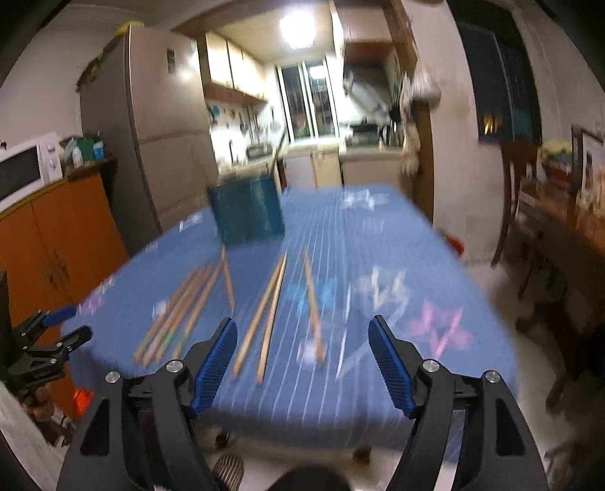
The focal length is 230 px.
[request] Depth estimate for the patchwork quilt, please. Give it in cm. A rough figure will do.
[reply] Not in the image
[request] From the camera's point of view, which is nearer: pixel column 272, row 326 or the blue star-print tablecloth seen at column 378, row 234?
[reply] pixel column 272, row 326
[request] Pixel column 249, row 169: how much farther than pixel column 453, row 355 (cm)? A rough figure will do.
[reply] 180
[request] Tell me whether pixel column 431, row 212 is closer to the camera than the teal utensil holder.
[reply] Nope
